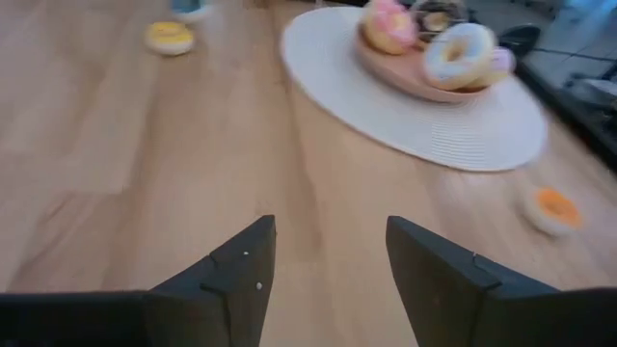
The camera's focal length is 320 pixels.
Question: If a divider is placed between the blue-frosted white donut at pixel (459,51) and the small yellow donut at pixel (170,39), on which side of it in the image does the small yellow donut at pixel (170,39) end up, left or right?
Answer: left

Question: Reading this photo right to left, which comes first, the blue-frosted white donut at pixel (459,51) or the small yellow donut at pixel (170,39)?
Answer: the blue-frosted white donut

